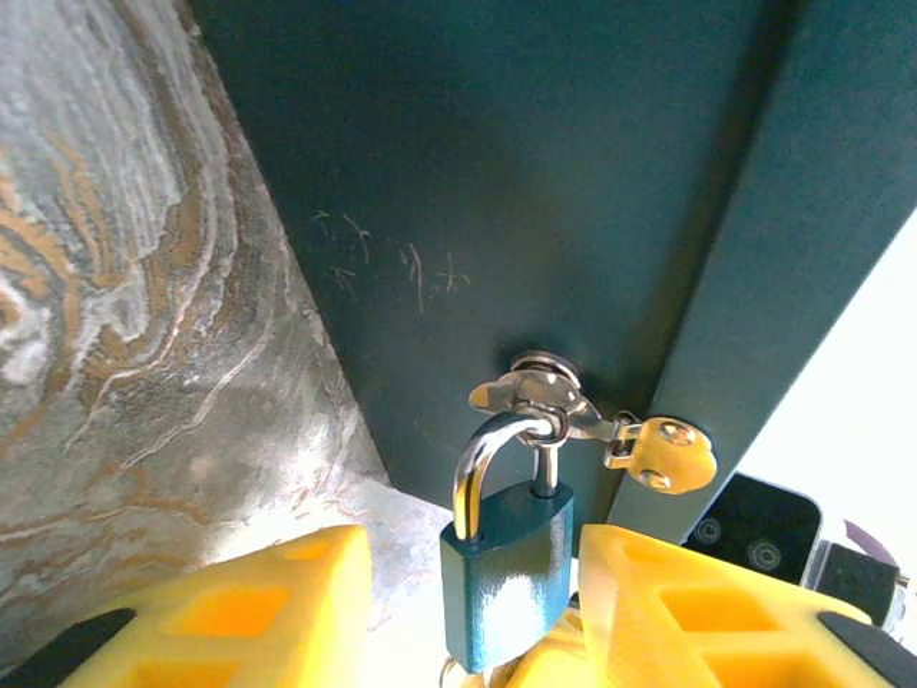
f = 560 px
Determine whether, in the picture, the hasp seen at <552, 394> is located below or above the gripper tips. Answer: above
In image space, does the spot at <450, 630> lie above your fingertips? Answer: no
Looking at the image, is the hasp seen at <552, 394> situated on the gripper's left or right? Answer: right
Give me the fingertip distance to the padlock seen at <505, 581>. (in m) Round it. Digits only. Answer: 0.01
